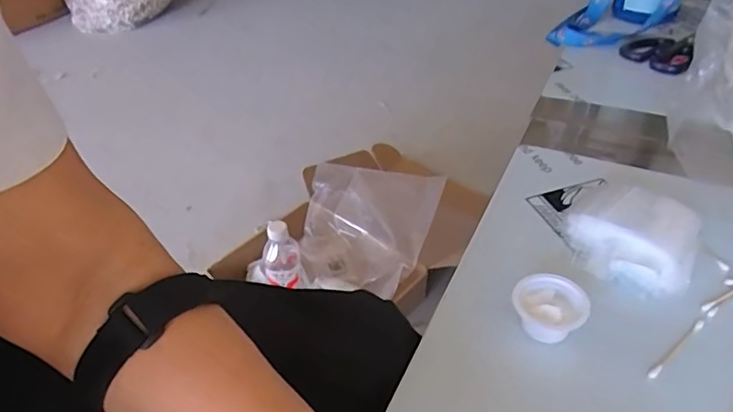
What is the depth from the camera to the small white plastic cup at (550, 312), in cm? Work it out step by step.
Edges: (512, 304), (590, 304)
Real span across the line of sight: about 6.0 cm
Span in pixels = 590 - 512 = 78 px
Focal length: about 540 px
Depth = focal length * real span / span in pixels = 540 * 6.0 / 78 = 41.5 cm
